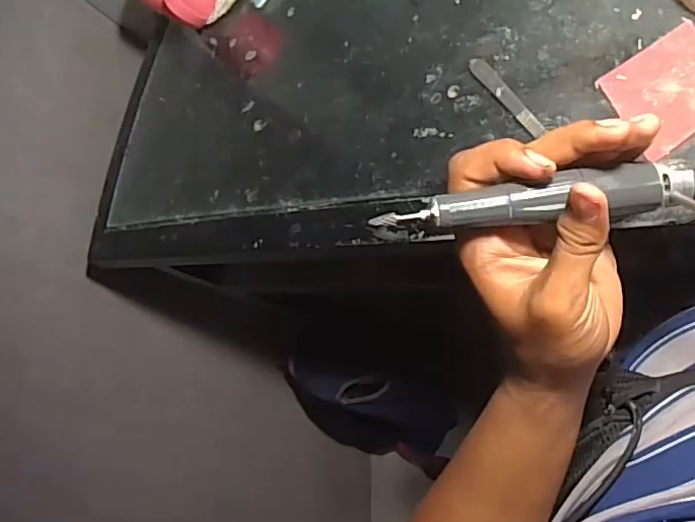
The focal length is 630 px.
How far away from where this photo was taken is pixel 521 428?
0.332 meters

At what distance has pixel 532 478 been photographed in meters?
0.347

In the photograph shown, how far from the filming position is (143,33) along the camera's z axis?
792 mm

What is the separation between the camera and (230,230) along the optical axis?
562mm

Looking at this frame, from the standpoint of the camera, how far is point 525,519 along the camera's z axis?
35.7 centimetres

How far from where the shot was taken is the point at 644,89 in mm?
364

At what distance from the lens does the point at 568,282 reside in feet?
0.882
